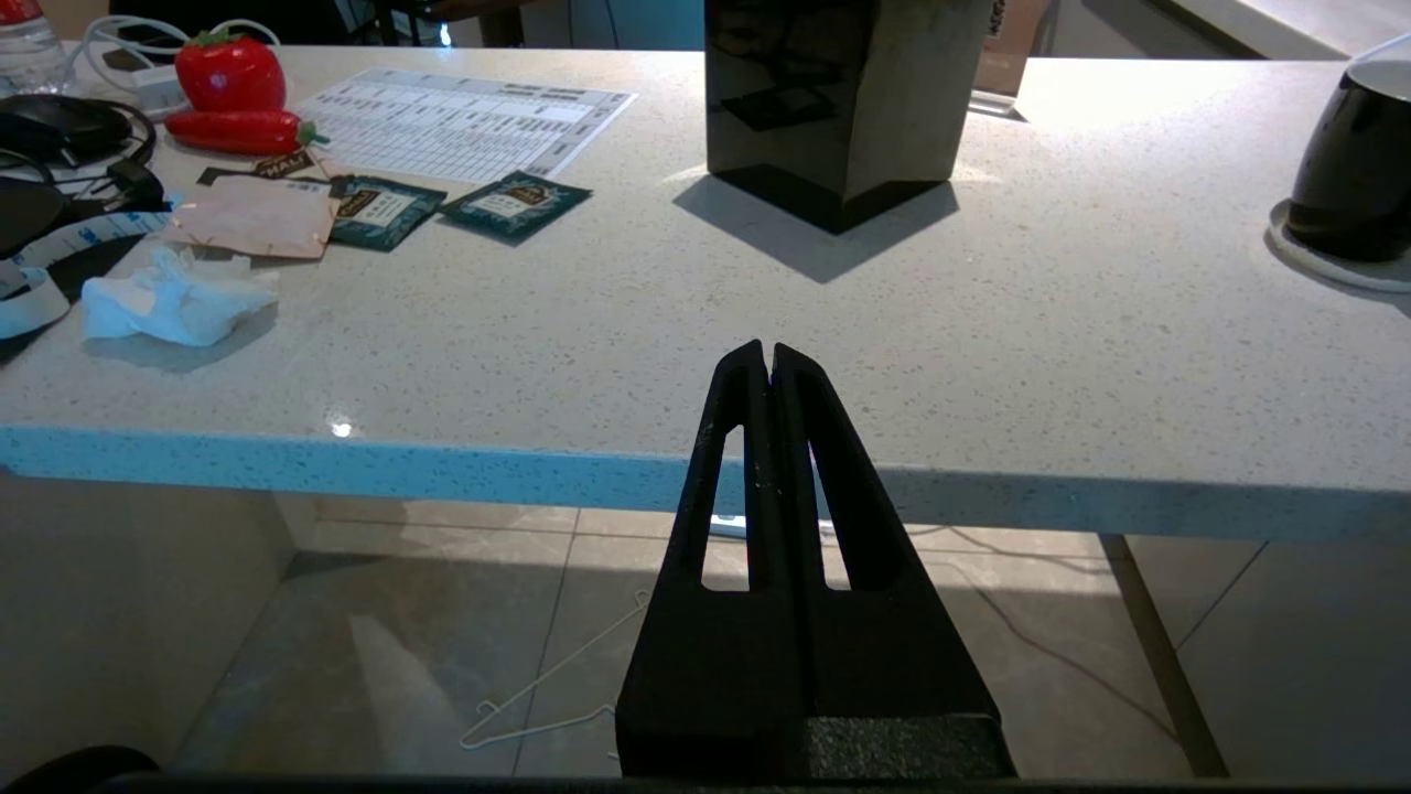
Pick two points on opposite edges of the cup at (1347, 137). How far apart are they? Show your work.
Actual span ~ 11.2 cm
Opposite edges: (1347, 67), (1347, 259)
Apparent span = 259 - 67 = 192 px
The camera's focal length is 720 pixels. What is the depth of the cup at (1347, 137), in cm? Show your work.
Depth = focal length * actual span / apparent span = 720 * 11.2 / 192 = 42.0 cm
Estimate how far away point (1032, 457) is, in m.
0.322
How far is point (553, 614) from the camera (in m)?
1.325
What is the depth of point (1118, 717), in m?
1.128
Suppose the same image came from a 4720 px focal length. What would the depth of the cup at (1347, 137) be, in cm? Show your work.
Depth = focal length * actual span / apparent span = 4720 * 11.2 / 192 = 275.3 cm
